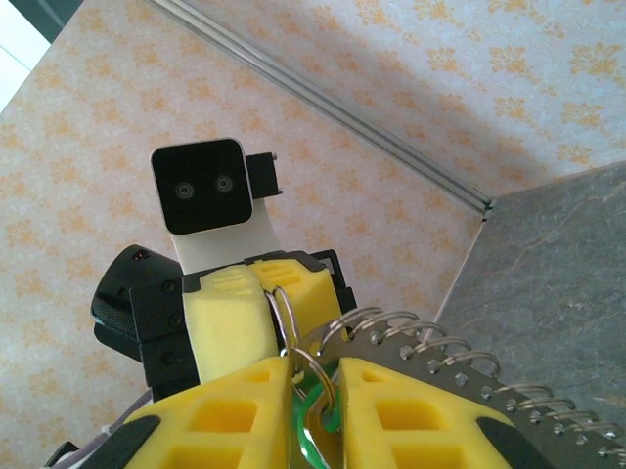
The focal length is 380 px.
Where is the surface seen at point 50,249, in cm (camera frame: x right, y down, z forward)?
(-51.0, 3.5, 72.4)

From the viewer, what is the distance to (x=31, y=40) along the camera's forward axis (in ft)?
6.759

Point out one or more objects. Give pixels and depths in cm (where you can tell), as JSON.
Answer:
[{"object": "key", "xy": [313, 428], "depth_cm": 9.1}, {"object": "keyring", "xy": [327, 377]}]

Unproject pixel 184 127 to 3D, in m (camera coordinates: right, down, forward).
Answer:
(-0.271, -0.213, 0.780)

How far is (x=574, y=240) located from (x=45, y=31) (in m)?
2.894

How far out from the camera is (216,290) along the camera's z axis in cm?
12.0

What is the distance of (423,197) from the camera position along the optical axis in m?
0.855

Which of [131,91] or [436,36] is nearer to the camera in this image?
[436,36]

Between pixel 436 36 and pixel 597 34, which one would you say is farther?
pixel 436 36

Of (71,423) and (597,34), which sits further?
(71,423)

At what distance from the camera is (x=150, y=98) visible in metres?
0.772

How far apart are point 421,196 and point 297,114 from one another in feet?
1.069

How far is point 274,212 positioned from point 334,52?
1.073ft

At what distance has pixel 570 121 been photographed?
1.712 ft

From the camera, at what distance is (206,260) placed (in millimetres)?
182

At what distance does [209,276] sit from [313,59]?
67.1cm

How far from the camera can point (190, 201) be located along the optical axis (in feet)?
0.575

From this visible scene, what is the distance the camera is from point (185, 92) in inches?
30.87
